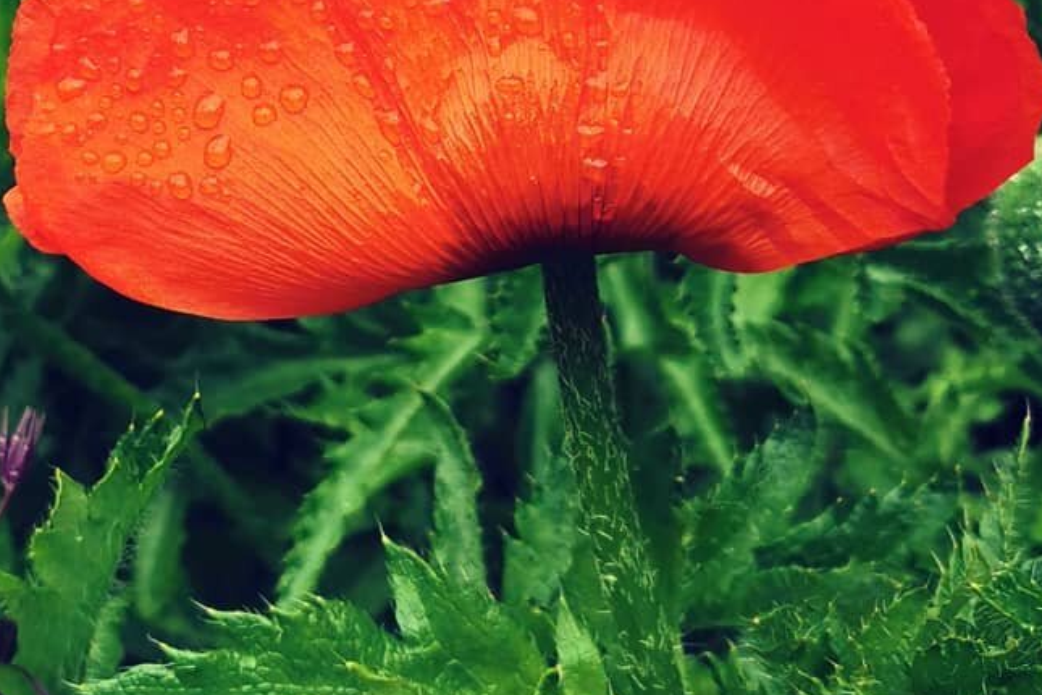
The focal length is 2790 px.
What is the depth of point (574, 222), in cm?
28.7
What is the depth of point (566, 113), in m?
0.279
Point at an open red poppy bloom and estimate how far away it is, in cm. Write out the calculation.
Location: (490, 23)
Edges: (21, 23), (1020, 23)
Size in the image = 1020 − 21 = 999 px
True size ≈ 10.0 cm
Distance from the camera = focal length × true size ÷ size in the image = 2790 × 10.0 ÷ 999 = 27.9 cm
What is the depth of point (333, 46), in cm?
28.1
